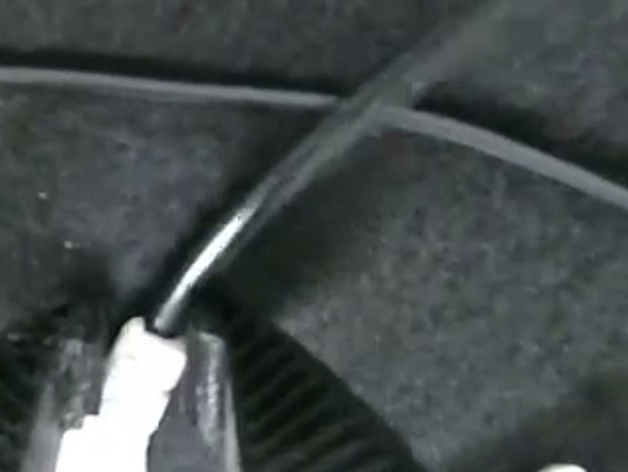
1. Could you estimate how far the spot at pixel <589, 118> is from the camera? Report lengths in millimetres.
It's roughly 103 millimetres from the lens.
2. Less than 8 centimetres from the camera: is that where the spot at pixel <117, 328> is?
No.
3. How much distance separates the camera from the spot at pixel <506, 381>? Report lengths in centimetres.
12.6 centimetres from the camera.
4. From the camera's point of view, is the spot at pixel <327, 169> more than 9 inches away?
No.
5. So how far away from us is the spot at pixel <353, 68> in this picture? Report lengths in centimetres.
9.4 centimetres.
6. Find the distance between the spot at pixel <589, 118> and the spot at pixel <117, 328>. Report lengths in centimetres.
About 5.9 centimetres, straight-line.
